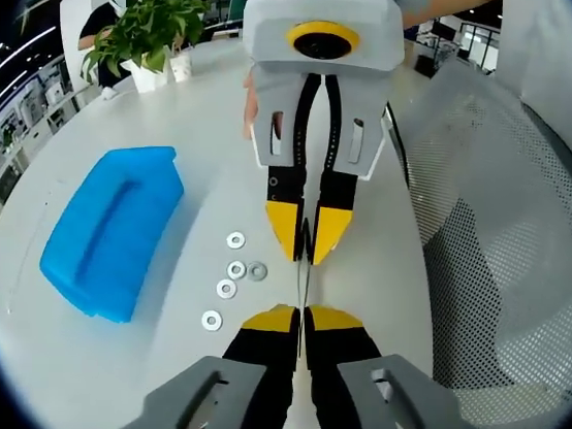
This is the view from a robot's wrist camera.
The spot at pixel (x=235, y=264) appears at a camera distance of 6.6 in.
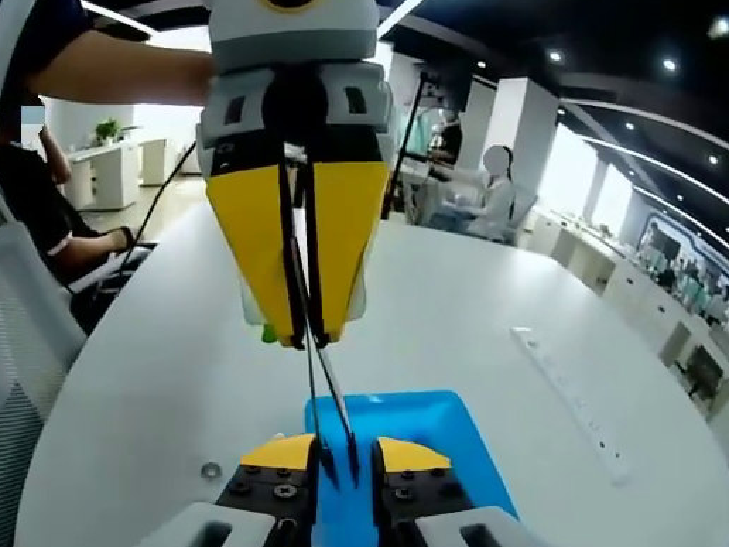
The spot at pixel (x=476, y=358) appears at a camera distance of 13.6 in.
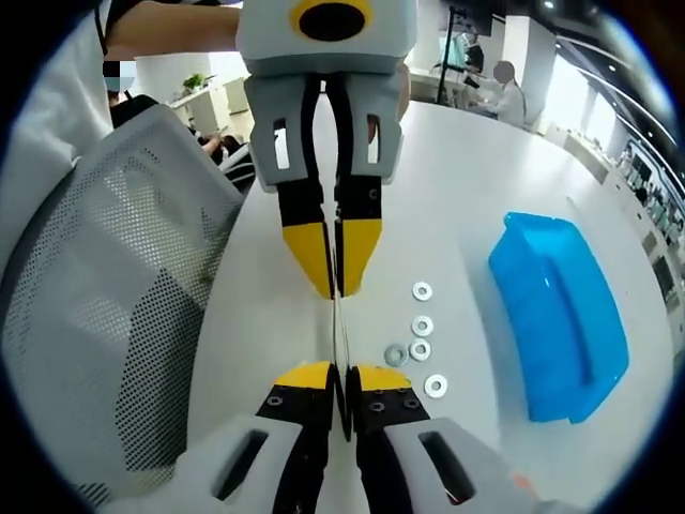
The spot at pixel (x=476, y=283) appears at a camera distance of 6.5 in.
